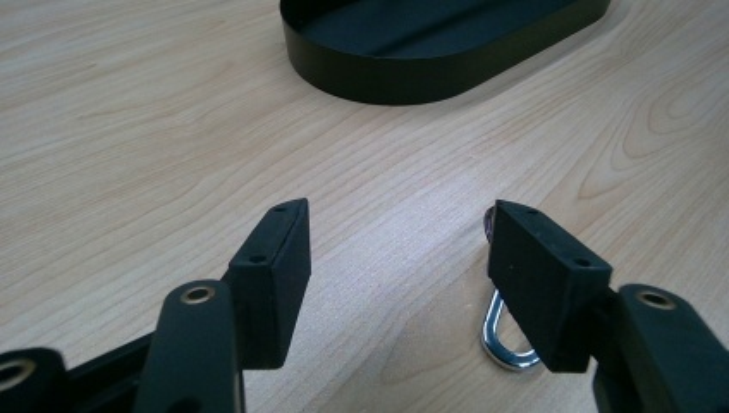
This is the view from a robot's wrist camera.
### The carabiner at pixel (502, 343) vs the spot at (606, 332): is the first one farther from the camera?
yes

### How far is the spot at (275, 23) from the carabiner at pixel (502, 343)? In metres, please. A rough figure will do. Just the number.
0.28

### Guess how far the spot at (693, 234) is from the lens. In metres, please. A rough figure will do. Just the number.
0.17

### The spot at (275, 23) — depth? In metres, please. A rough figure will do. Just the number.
0.29

